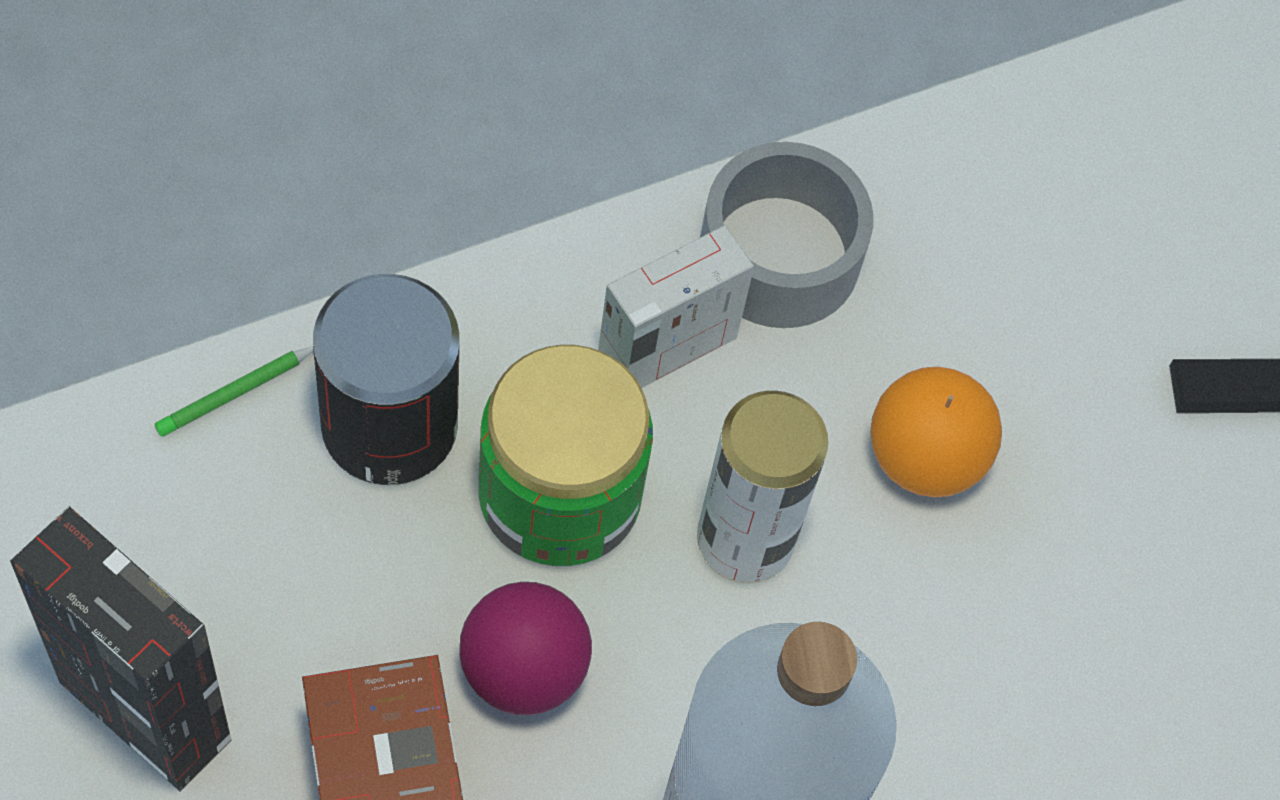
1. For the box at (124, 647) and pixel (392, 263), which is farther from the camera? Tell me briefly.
Pixel (392, 263), by depth.
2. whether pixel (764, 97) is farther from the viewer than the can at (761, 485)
yes
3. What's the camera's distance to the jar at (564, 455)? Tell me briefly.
The jar at (564, 455) sits about 4.1 feet away.
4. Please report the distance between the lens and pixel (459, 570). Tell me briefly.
Close to 4.3 feet.
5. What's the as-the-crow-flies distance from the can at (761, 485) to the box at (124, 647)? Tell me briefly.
approx 1.0 feet
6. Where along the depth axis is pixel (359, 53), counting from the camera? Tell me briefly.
Roughly 7.6 feet from the viewpoint.
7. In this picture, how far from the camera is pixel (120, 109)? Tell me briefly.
It's roughly 7.5 feet from the lens.
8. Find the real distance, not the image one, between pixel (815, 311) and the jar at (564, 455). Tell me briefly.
They're about 0.7 feet apart.
